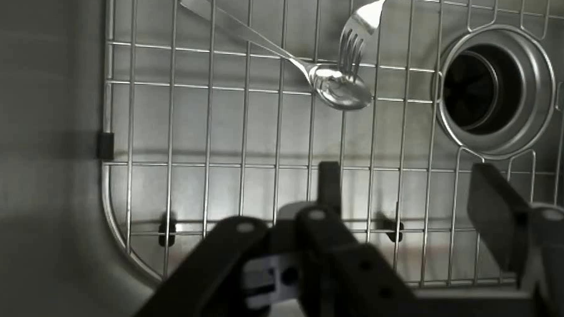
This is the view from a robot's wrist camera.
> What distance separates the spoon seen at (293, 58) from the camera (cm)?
35.7cm
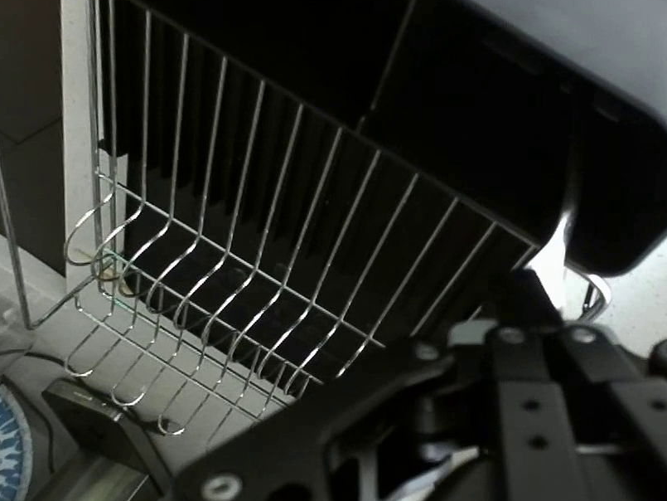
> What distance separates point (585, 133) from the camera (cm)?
17.3cm
